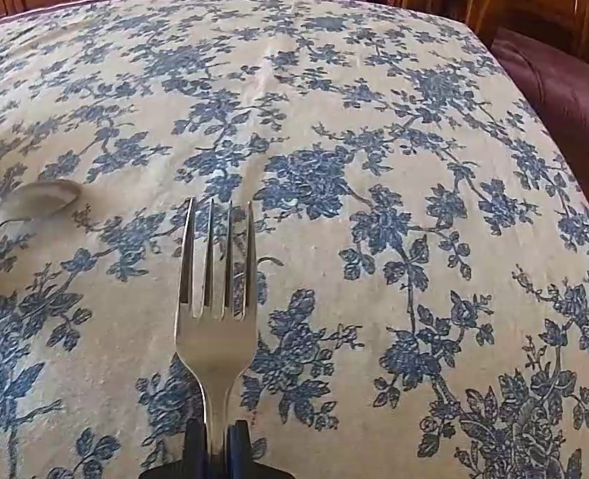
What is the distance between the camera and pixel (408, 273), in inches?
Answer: approximately 7.7 in
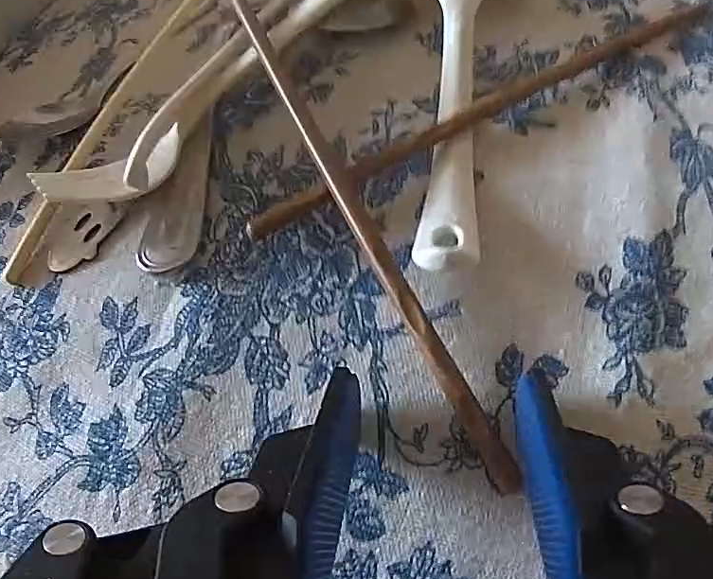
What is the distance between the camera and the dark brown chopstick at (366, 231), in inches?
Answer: approximately 6.0 in
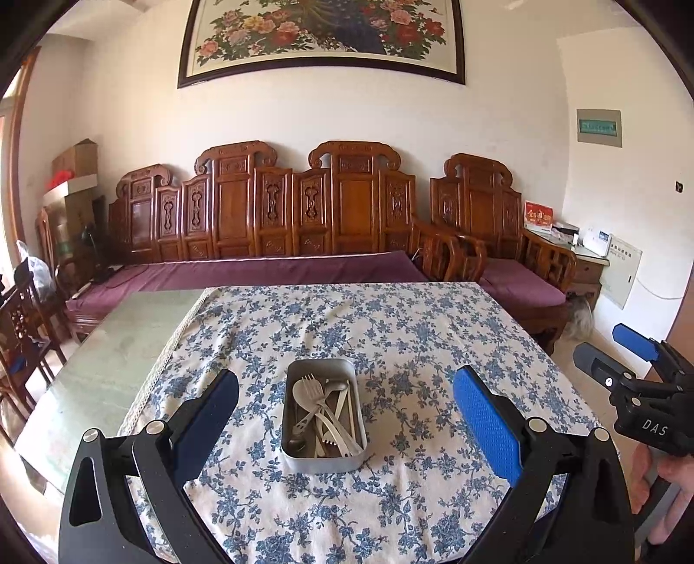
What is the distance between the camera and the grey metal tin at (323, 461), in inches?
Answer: approximately 12.3 in
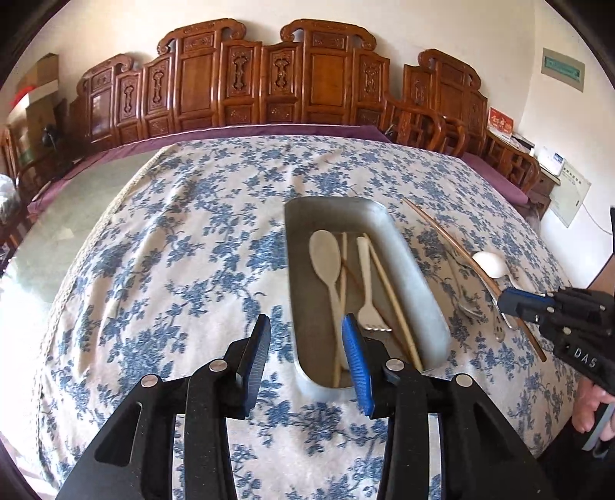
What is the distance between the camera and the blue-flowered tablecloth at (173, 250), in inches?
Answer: approximately 10.6 in
